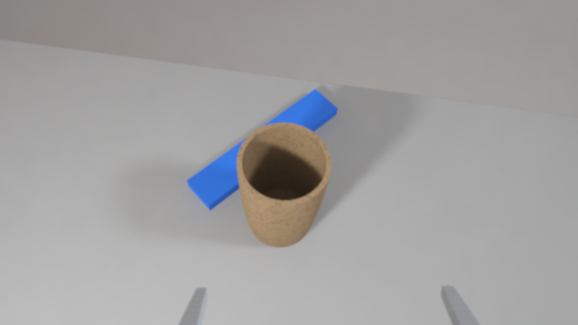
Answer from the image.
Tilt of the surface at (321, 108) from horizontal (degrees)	0 deg
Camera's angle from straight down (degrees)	29 deg
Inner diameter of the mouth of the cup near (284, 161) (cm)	6.1 centimetres
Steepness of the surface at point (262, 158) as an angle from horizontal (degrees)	89 deg
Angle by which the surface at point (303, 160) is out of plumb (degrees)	2 deg
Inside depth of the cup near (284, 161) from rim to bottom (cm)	9.9 centimetres
